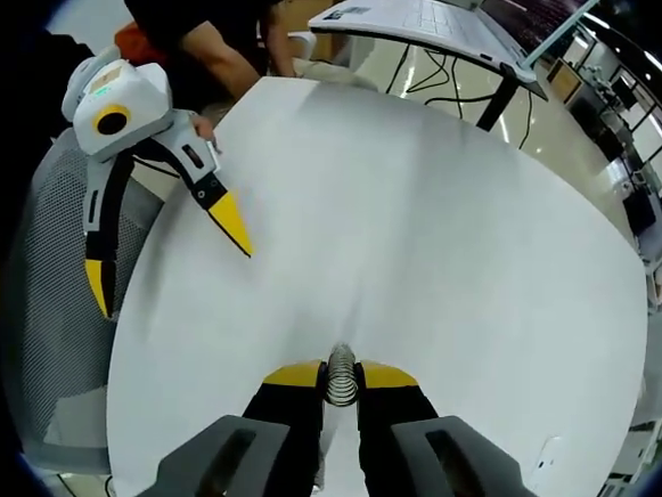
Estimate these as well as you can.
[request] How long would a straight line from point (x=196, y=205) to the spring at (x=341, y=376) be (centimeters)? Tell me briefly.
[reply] The segment joining point (x=196, y=205) and the spring at (x=341, y=376) has a length of 23 cm.
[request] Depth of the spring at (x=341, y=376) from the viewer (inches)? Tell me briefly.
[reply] The spring at (x=341, y=376) lies at roughly 4 in from the camera.
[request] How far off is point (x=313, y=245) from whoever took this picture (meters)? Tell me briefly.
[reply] The depth of point (x=313, y=245) is 0.23 m.
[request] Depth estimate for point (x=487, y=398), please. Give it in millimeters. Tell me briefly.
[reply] Point (x=487, y=398) sits 172 mm from the camera.
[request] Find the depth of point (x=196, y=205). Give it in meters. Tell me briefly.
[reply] Point (x=196, y=205) appears at a camera distance of 0.24 m.
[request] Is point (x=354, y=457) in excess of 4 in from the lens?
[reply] Yep.
